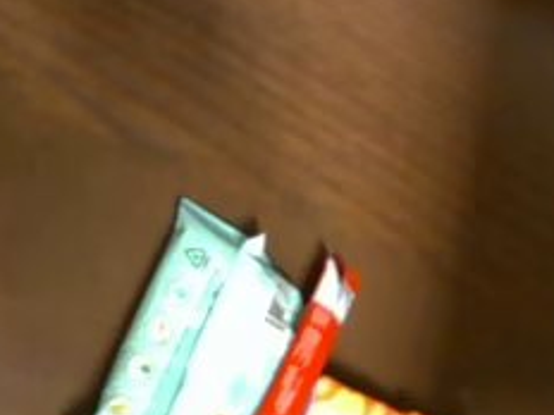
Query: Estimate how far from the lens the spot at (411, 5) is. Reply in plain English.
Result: That's 44.3 centimeters.
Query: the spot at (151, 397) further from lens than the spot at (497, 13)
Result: nope
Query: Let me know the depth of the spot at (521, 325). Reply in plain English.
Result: It's 43.9 centimeters away.
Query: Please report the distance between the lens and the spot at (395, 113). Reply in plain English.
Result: It's roughly 42.6 centimeters from the lens.
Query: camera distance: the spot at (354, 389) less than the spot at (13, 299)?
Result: nope
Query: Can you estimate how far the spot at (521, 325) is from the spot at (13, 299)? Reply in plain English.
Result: approx 27.3 centimeters
